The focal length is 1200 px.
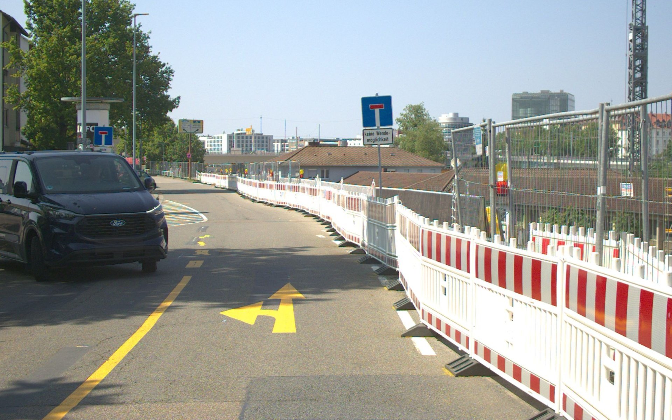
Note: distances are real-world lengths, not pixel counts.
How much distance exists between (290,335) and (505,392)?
138 inches

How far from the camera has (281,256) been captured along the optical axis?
21.7 meters

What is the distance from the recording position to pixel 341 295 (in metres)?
15.2

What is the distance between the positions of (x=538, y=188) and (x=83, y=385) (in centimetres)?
414

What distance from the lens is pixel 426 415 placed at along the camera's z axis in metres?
7.74

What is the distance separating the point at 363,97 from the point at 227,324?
11.4 meters

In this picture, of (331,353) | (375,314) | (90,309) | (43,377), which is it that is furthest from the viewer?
(90,309)

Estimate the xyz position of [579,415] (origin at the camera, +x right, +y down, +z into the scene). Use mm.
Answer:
(1381, 1175, 6746)

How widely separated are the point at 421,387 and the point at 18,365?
3.57 metres

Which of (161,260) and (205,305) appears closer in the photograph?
(205,305)

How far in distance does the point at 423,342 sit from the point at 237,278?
6874mm

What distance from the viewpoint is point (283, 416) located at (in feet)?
25.2

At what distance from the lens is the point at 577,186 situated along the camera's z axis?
917 centimetres

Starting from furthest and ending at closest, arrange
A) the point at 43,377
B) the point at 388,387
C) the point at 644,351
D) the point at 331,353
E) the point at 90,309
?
1. the point at 90,309
2. the point at 331,353
3. the point at 43,377
4. the point at 388,387
5. the point at 644,351

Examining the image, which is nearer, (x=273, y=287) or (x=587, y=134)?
(x=587, y=134)

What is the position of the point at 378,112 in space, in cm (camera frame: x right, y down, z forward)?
(87, -180, 2328)

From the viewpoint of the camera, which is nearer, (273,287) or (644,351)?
(644,351)

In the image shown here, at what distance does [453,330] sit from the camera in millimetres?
10212

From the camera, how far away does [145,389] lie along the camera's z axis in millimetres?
8801

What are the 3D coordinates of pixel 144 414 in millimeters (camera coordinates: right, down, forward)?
(-1235, 1349, 7804)

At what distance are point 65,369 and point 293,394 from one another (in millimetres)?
2346

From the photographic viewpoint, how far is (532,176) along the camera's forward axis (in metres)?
10.7

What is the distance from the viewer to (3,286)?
58.0 feet
